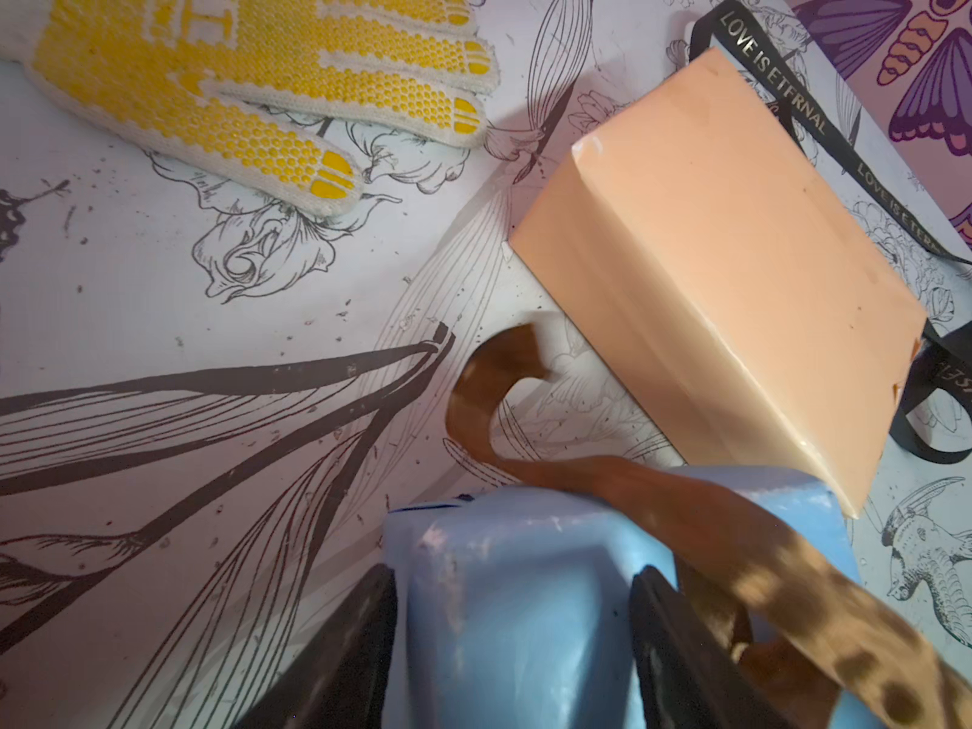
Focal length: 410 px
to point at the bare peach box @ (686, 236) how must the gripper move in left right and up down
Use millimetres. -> right 66 mm, up 56 mm
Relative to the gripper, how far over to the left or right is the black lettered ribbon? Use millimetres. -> right 308 mm
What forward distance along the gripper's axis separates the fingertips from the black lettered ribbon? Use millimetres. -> 192 mm
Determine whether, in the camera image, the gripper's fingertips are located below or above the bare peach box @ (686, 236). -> below
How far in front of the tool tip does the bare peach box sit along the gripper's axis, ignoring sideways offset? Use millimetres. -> 96 mm
